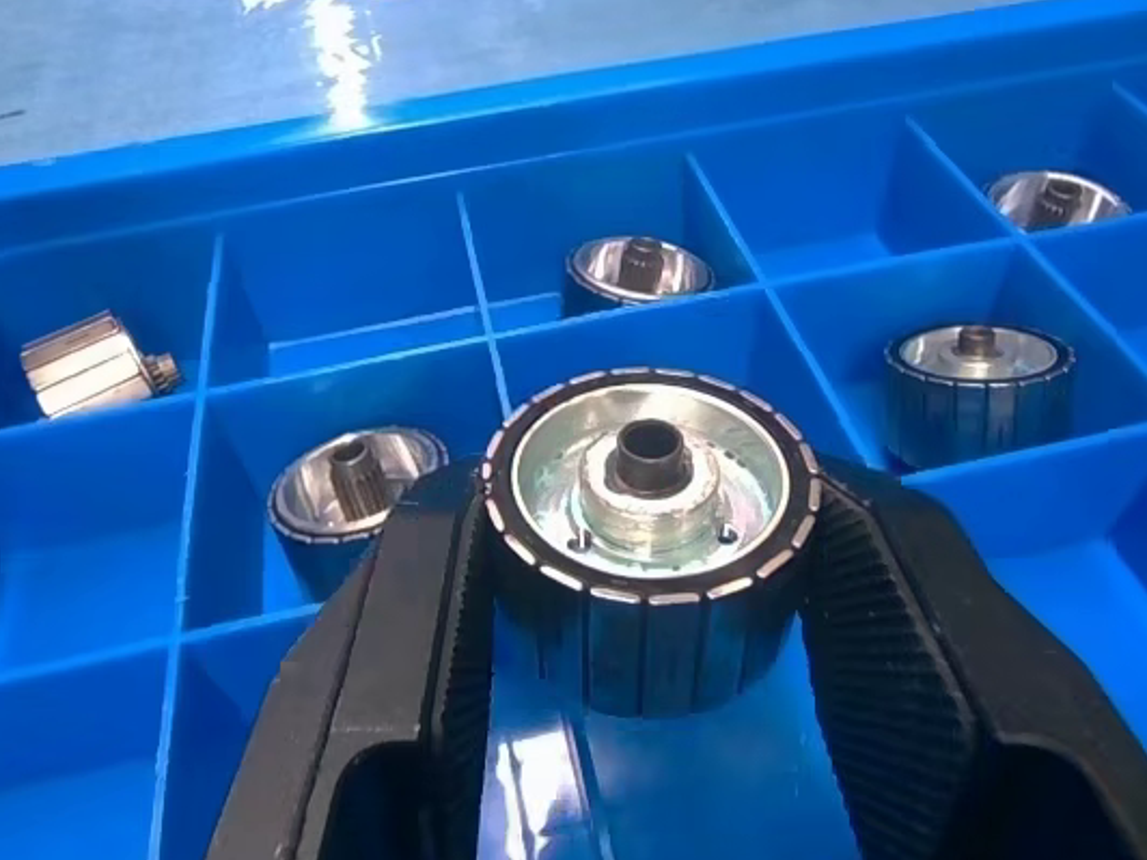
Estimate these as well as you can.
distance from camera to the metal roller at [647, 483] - 8 cm
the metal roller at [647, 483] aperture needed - 3 cm
